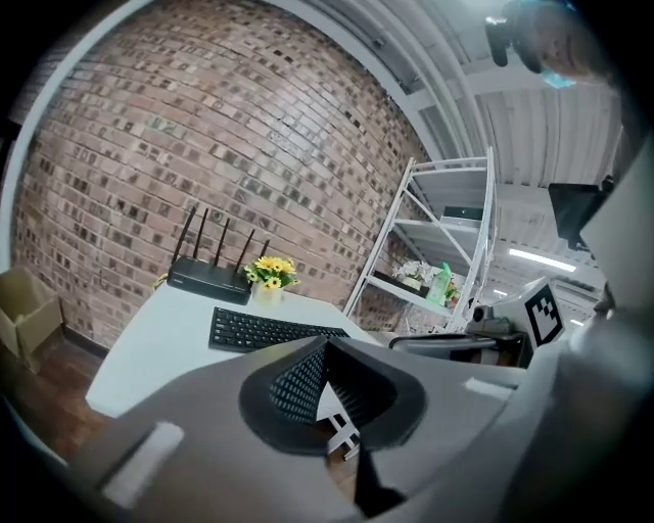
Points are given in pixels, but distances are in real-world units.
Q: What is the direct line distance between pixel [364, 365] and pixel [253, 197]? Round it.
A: 70 centimetres.
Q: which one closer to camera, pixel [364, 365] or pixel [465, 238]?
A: Pixel [364, 365].
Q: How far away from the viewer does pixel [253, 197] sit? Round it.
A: 59 centimetres.
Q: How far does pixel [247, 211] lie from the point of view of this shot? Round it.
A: 59 centimetres.
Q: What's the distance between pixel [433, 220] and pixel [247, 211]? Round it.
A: 92 centimetres.
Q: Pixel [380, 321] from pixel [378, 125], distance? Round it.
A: 157 centimetres.
